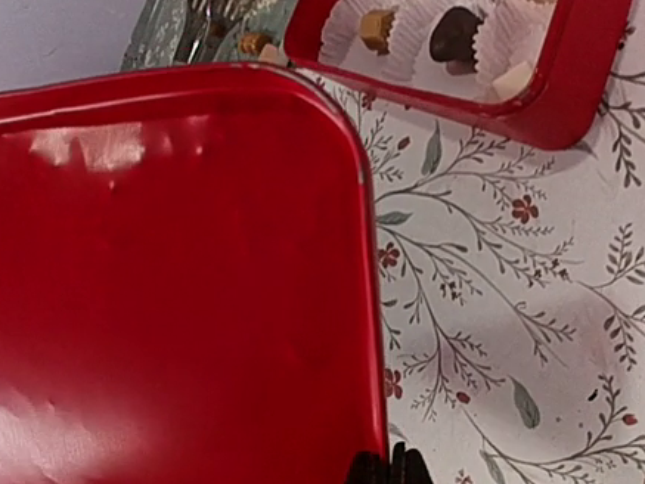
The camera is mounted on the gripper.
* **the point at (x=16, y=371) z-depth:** 11.4 centimeters.
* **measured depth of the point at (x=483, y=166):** 24.9 centimeters.
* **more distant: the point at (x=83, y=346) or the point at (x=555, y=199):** The point at (x=555, y=199).
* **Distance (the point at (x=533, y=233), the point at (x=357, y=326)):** 15.7 centimeters.
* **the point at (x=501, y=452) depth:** 22.1 centimeters.
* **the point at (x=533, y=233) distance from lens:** 22.3 centimeters.
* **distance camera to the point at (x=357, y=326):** 9.8 centimeters.
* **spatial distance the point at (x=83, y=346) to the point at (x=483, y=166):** 20.7 centimeters.
